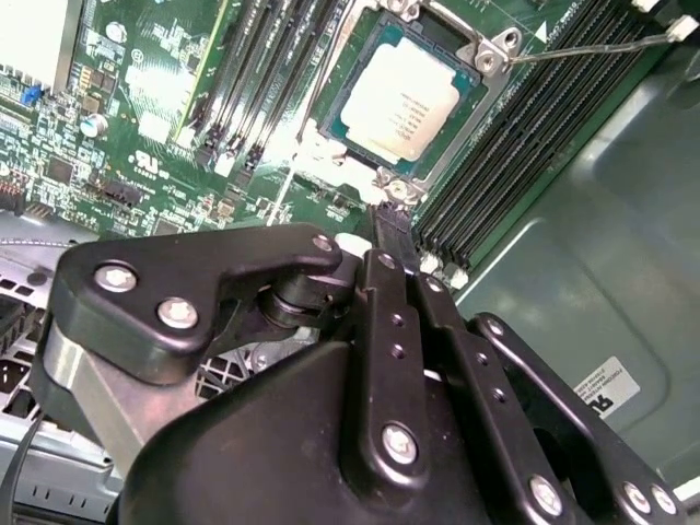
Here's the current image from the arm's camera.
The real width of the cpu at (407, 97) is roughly 43 mm.
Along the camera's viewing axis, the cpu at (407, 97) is 191 mm out.
